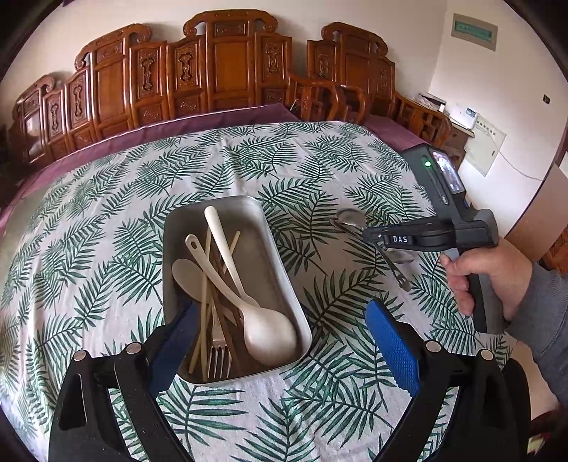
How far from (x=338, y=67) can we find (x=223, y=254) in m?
1.420

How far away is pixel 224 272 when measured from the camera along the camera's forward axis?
0.256 m

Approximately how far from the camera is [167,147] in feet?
1.548

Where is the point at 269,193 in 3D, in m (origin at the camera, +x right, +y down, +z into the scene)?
(-0.024, -0.082, 0.368)

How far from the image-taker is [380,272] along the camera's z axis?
0.282 m

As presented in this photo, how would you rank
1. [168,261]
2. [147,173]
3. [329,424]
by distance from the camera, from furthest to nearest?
[147,173], [168,261], [329,424]

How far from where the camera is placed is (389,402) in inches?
6.64

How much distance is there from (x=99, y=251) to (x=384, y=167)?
62.9 cm

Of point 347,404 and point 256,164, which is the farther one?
point 256,164

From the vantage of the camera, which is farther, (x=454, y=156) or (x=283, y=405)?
(x=454, y=156)

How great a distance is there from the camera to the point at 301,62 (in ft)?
3.246

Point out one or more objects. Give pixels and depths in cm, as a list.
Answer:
- palm-leaf tablecloth (107, 220): 29.7 cm

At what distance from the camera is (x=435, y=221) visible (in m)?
0.171

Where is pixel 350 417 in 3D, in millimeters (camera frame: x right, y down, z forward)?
(68, 177, 160)

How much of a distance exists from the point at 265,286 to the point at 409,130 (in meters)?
1.492

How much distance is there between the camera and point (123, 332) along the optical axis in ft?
0.624

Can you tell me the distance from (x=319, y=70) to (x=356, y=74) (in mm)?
269

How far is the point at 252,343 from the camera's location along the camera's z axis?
0.604ft
